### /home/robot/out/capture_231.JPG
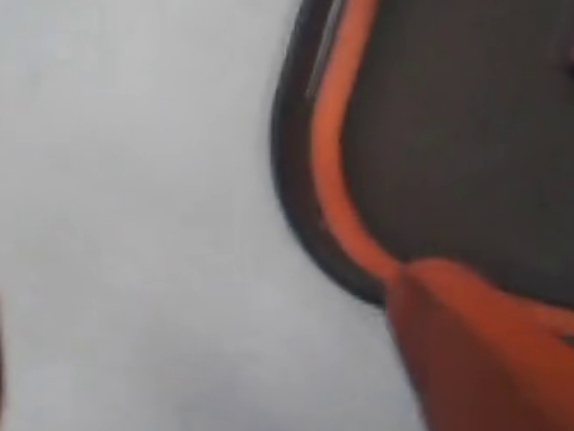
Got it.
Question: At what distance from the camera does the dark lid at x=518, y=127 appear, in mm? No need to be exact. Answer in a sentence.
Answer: Looking through the camera, the dark lid at x=518, y=127 is about 207 mm away.

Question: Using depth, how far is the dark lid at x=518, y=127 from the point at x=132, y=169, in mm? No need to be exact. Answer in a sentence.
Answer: The distance from the dark lid at x=518, y=127 to the point at x=132, y=169 is 93 mm.

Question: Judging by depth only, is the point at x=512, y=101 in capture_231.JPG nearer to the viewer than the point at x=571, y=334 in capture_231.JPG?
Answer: No

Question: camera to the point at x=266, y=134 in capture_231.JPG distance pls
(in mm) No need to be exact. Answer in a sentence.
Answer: The range from the camera to the point at x=266, y=134 in capture_231.JPG is 188 mm.

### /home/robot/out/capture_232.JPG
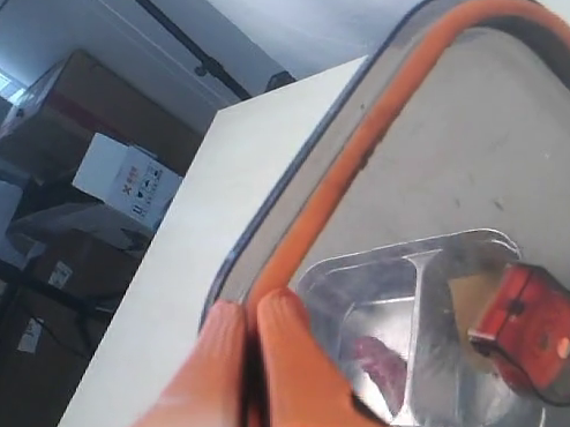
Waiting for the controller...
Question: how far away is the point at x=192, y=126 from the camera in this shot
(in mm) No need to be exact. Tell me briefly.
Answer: The depth of the point at x=192, y=126 is 1821 mm.

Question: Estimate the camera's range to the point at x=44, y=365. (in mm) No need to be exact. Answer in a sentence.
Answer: The estimated depth of the point at x=44, y=365 from the camera is 1664 mm.

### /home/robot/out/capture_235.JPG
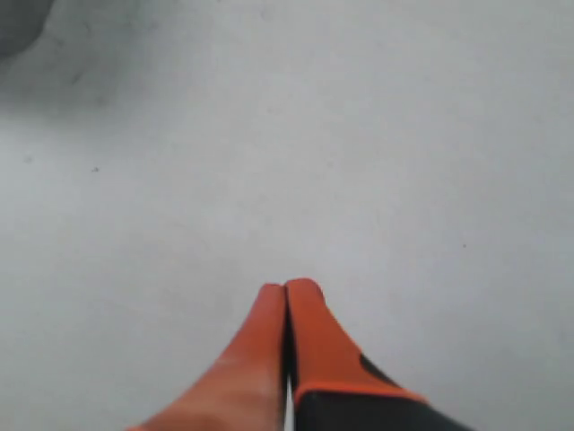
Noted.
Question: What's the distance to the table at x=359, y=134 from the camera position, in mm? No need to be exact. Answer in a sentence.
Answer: Seen from the camera, the table at x=359, y=134 lies at a depth of 270 mm.

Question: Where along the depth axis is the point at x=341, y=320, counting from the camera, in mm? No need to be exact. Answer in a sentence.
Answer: From where the picture was taken, the point at x=341, y=320 is about 256 mm away.

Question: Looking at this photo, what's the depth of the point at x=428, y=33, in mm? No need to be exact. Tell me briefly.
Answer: The point at x=428, y=33 sits 282 mm from the camera.

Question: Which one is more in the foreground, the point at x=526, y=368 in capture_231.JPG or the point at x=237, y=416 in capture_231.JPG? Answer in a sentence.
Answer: Measured from the camera, the closer of the point at x=526, y=368 in capture_231.JPG and the point at x=237, y=416 in capture_231.JPG is the point at x=526, y=368 in capture_231.JPG.

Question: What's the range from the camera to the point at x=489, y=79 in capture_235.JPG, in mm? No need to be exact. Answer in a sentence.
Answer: The distance between the lens and the point at x=489, y=79 in capture_235.JPG is 280 mm.

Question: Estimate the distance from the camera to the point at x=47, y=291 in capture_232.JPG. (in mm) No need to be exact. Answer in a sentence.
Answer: The camera is separated from the point at x=47, y=291 in capture_232.JPG by 1630 mm.

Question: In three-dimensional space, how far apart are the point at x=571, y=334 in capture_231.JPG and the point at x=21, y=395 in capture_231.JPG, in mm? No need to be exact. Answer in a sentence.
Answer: The direct distance between the point at x=571, y=334 in capture_231.JPG and the point at x=21, y=395 in capture_231.JPG works out to 122 mm.

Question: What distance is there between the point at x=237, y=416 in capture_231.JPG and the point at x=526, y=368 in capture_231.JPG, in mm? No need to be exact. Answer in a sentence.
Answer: A straight line from the point at x=237, y=416 in capture_231.JPG to the point at x=526, y=368 in capture_231.JPG would be 113 mm long.

